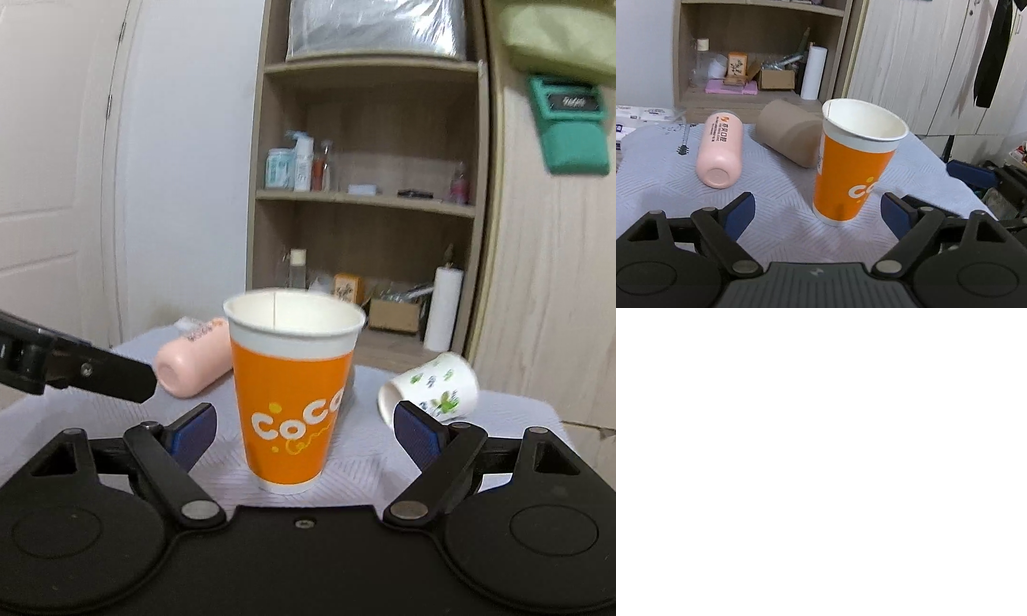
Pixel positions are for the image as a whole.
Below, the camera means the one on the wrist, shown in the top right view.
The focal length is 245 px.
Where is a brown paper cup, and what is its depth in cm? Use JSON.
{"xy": [790, 137], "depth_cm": 34.9}
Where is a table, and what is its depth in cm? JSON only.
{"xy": [659, 173], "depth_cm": 29.3}
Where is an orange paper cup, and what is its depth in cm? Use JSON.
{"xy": [853, 163], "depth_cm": 22.9}
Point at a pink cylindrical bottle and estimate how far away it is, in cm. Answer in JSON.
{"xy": [719, 150], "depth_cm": 27.6}
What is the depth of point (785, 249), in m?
0.243
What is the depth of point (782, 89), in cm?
86.3
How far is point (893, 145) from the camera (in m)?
0.225
